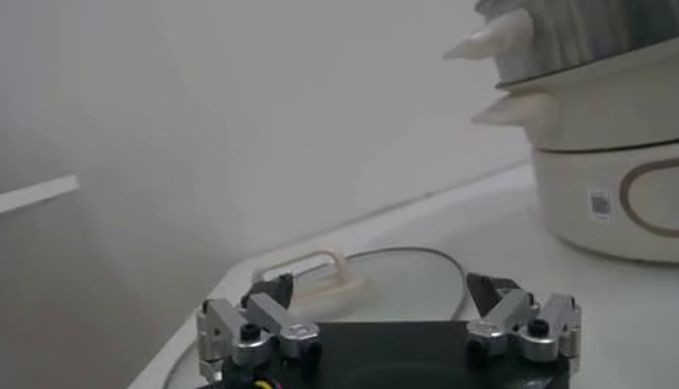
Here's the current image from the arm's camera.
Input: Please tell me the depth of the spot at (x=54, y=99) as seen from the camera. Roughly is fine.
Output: 0.74 m
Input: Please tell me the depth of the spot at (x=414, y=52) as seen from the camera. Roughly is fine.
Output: 0.68 m
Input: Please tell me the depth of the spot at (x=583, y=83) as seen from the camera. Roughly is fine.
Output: 0.27 m
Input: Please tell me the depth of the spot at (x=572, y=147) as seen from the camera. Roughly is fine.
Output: 0.30 m
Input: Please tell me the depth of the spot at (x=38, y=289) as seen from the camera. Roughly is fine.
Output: 0.83 m
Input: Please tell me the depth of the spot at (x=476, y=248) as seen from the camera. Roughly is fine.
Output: 0.44 m
